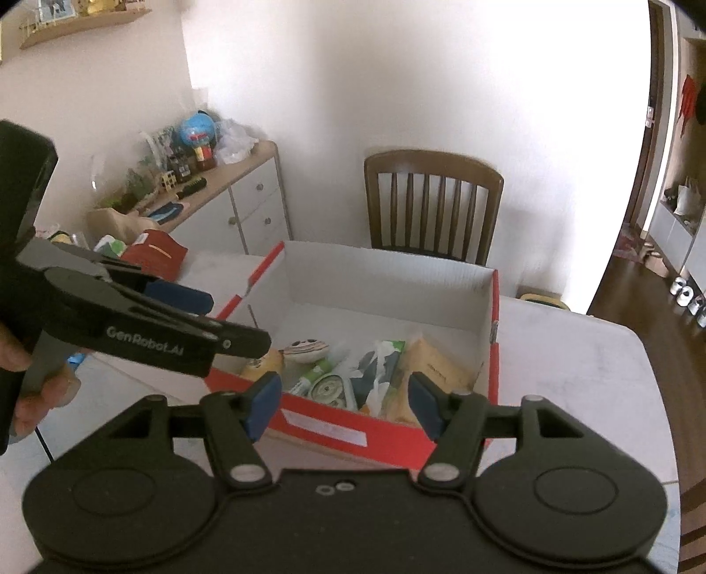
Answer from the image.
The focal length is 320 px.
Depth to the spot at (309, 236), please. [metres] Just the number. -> 1.324
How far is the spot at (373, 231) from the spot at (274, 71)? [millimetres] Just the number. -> 680
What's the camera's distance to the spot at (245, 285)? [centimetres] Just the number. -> 53.8
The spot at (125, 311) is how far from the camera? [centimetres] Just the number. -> 10.7
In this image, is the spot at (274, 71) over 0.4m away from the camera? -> yes
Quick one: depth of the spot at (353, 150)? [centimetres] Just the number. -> 102.8
